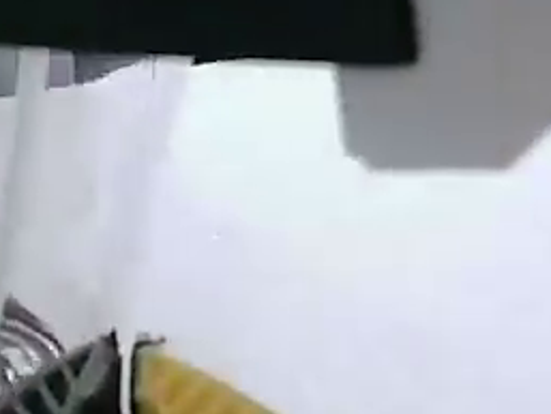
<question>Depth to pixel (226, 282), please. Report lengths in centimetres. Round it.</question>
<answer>~40 centimetres</answer>
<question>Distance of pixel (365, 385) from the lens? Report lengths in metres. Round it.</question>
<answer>~0.36 metres</answer>
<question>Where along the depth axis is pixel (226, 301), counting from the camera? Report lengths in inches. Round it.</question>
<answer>~15 inches</answer>
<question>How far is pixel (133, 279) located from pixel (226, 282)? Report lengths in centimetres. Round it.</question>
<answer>~4 centimetres</answer>
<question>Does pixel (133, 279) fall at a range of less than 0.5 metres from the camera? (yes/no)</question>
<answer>yes</answer>
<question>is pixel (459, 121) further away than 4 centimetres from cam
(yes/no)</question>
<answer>yes</answer>
